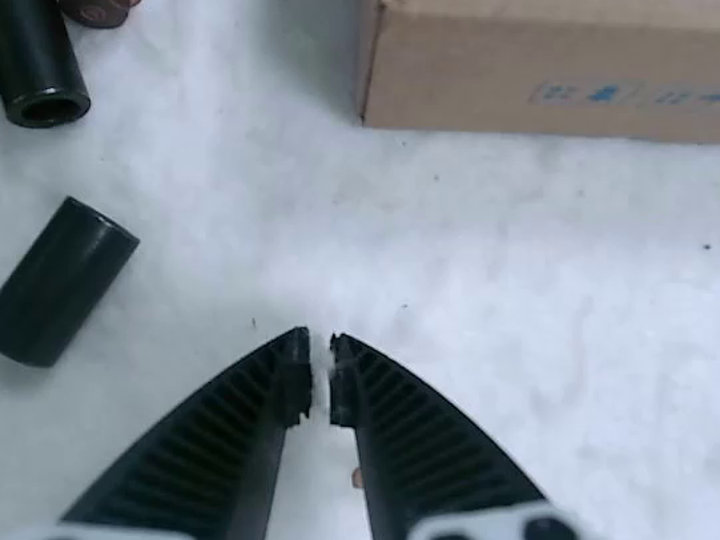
* **the point at (294, 193) depth (centimeters):** 14
* **the point at (185, 528)-to-point at (36, 135) depth gap (centimeters):** 6
* **lens-to-point at (405, 472) distance (centimeters):** 9
* **sensor-to-point at (571, 161) distance (centimeters):** 15
* **camera range to the point at (49, 202) (centimeters):** 14
